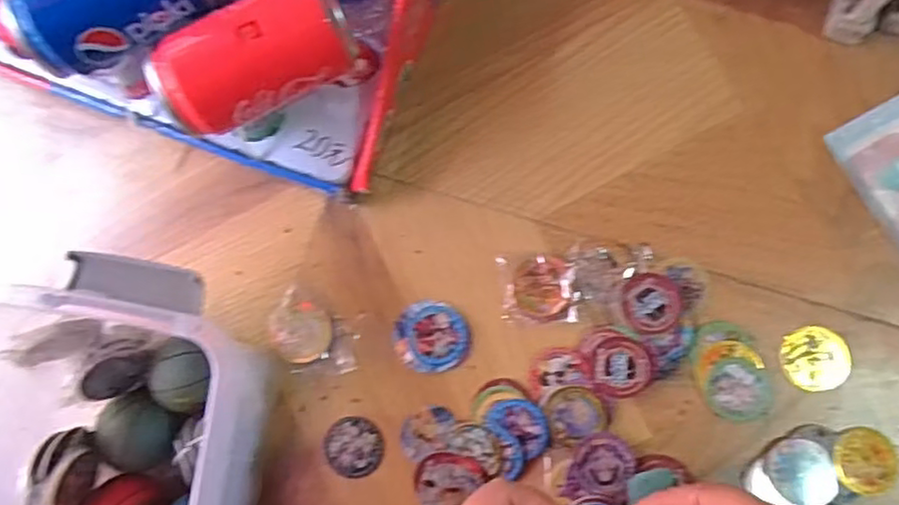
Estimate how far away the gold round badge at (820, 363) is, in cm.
48.0
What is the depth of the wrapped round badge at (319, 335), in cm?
51.6
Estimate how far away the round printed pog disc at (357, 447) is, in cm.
50.3
